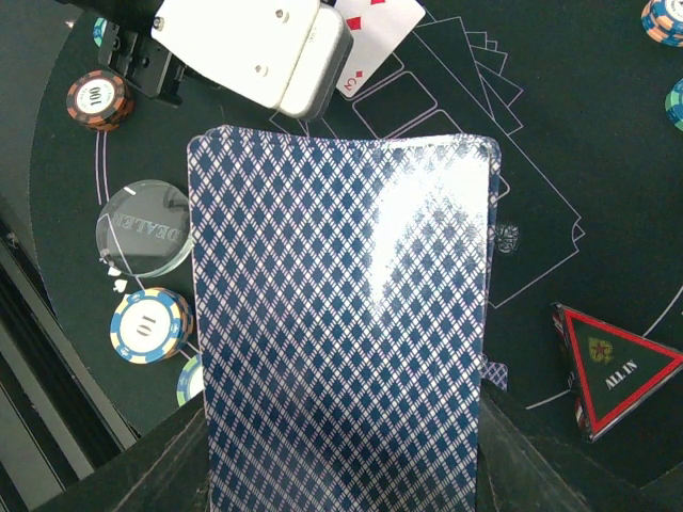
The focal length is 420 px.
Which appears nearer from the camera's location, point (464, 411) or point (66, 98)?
point (464, 411)

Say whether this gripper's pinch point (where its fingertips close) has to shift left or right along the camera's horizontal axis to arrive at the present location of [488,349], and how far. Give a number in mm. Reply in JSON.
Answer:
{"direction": "right", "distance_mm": 78}

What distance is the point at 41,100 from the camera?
29.3 centimetres

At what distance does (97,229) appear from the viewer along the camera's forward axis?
9.93 inches

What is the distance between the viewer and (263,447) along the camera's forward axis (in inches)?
3.18

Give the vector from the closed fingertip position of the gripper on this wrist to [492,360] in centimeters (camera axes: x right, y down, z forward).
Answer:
(7.9, 2.1, 12.5)

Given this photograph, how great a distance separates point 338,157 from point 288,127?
0.200 meters

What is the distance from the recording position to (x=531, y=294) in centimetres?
22.8

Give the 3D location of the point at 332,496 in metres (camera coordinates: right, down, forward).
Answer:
(-0.001, 0.050, 0.086)

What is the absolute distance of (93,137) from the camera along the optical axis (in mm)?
278

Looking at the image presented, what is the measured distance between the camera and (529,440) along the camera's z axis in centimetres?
6.4

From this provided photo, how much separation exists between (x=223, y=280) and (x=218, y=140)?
26 mm

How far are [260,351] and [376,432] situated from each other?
2.8 centimetres

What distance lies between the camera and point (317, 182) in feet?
0.263

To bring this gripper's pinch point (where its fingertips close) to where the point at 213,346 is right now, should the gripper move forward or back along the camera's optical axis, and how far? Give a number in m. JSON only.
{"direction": "back", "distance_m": 0.018}

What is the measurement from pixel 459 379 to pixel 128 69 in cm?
20.3

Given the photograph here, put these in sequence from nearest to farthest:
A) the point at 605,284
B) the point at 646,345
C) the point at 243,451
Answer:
the point at 243,451 → the point at 646,345 → the point at 605,284

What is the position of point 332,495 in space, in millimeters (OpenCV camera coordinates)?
(-1, 49, 86)

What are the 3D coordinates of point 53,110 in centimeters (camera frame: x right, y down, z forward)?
(-19.6, -10.2, 28.6)

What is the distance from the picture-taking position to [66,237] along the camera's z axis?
260mm

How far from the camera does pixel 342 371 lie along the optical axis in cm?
8.1

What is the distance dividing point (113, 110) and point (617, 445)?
1.133ft

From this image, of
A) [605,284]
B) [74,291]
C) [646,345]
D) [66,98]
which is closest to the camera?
[646,345]

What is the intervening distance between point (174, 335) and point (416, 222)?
0.180 m

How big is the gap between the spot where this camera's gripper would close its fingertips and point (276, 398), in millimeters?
22

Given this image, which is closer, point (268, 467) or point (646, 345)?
point (268, 467)

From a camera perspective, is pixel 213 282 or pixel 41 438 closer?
pixel 213 282
